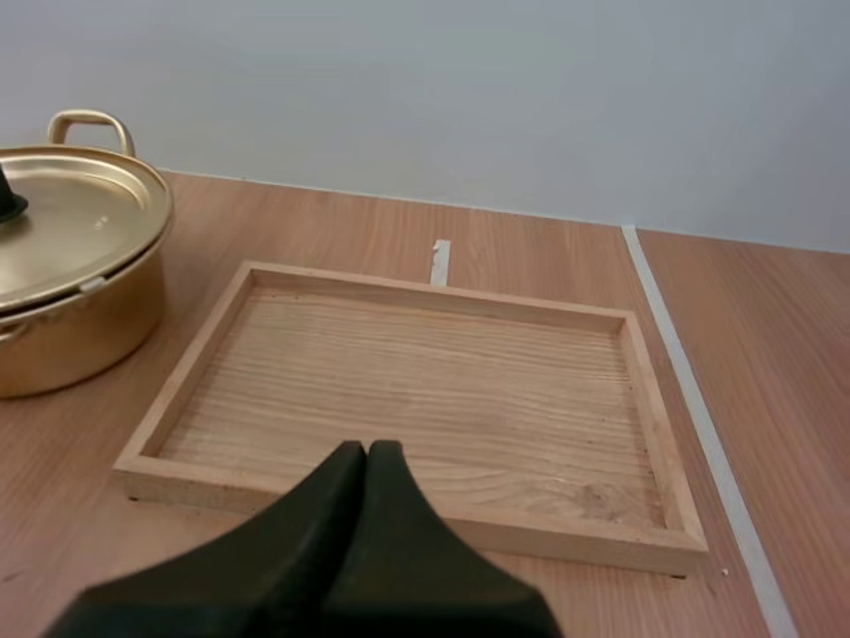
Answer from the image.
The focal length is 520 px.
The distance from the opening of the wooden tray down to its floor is 0.6 in.
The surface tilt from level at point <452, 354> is 0°.
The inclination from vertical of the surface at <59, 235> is 80°.
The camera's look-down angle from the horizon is 41°.
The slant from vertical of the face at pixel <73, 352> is 11°.
